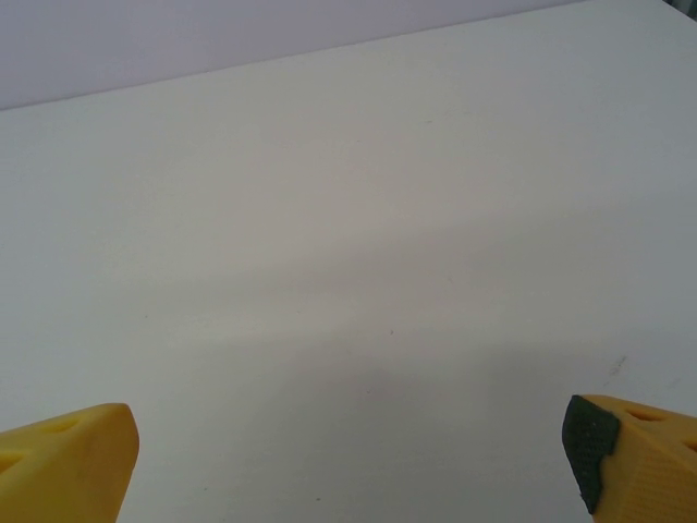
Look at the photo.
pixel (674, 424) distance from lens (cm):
7.8
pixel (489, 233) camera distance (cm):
23.5
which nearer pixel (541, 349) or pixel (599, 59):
pixel (541, 349)
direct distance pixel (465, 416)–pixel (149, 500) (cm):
13.0
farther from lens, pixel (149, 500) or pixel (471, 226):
pixel (471, 226)
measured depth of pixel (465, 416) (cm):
17.1
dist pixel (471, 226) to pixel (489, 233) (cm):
1.1
